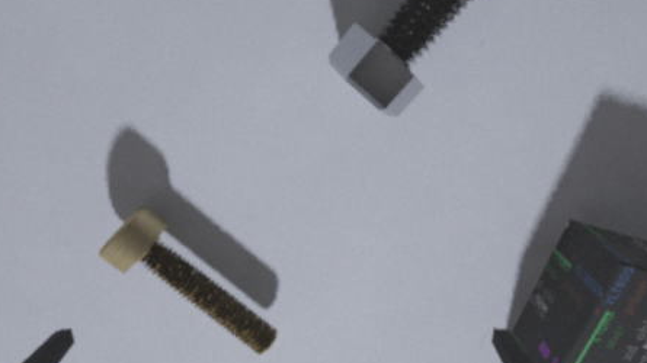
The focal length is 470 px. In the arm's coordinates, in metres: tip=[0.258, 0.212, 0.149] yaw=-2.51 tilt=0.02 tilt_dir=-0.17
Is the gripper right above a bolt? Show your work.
Bolt: at (183, 278)
Spot straight below the gripper: (300, 227)
Gap right in the image ≈ -0.040 m
Gap up in the image ≈ -0.013 m
Image right, in the arm's axes = (cos(yaw), sin(yaw)) = (cos(-2.51), sin(-2.51)) = (-0.807, -0.590)
Image up, in the arm's axes = (-sin(yaw), cos(yaw)) = (0.590, -0.807)
Move = gap right * image right + gap up * image up = -0.040 * (-0.807, -0.590) + (-0.013) * (0.590, -0.807) = (0.025, 0.034) m
Target = tip + move = (0.258, 0.212) + (0.025, 0.034) = (0.283, 0.246) m
Length of the move = sqrt(0.025^2 + 0.034^2) = 0.042 m
Lined up (within 0.02 m)? 0.042 >= 0.02, so no
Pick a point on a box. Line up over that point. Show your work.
Box: at (624, 325)
Spot straight below the gripper: (300, 227)
Gap right in the image ≈ 0.107 m
Gap up in the image ≈ -0.019 m
Image right, in the arm's axes = (cos(yaw), sin(yaw)) = (cos(-2.51), sin(-2.51)) = (-0.807, -0.590)
Image up, in the arm's axes = (-sin(yaw), cos(yaw)) = (0.590, -0.807)
Move = gap right * image right + gap up * image up = 0.107 * (-0.807, -0.590) + (-0.019) * (0.590, -0.807) = (-0.098, -0.048) m
Target = tip + move = (0.258, 0.212) + (-0.098, -0.048) = (0.160, 0.164) m
Length of the move = sqrt((-0.098)^2 + (-0.048)^2) = 0.109 m
Lined up before moving (within 0.02 m)? 0.109 >= 0.02, so no
